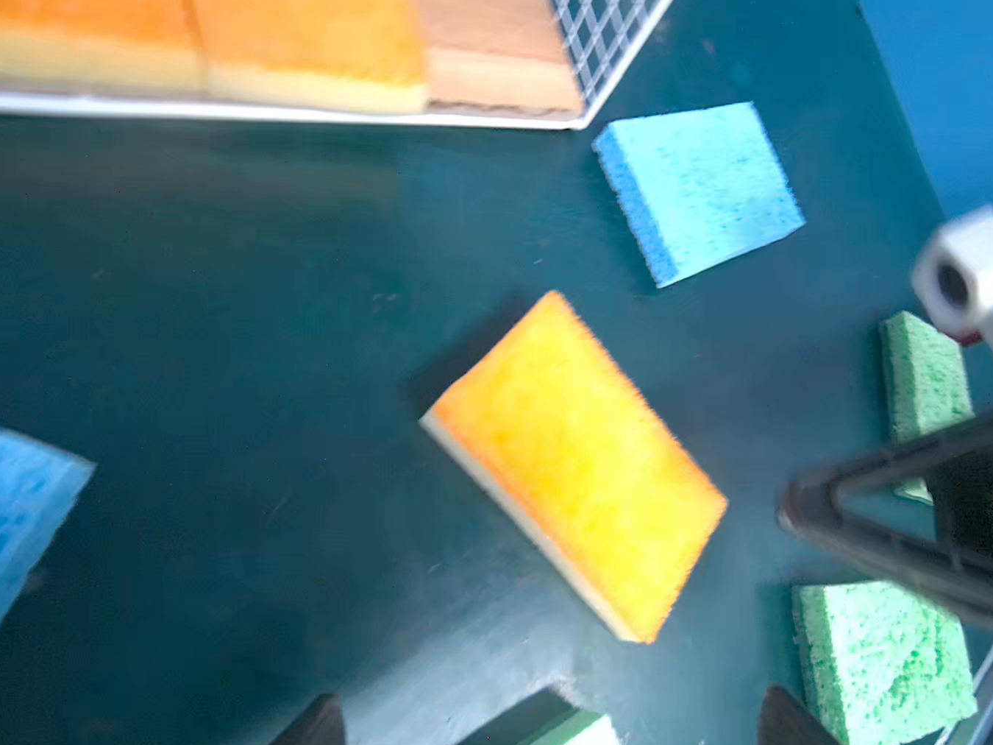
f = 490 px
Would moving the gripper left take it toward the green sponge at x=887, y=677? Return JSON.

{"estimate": false}

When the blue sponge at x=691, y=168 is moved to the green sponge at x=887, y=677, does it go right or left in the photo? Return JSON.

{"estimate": "right"}

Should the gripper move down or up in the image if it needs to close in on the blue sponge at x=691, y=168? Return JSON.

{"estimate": "up"}

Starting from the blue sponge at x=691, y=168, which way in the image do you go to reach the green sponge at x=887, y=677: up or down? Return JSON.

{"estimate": "down"}

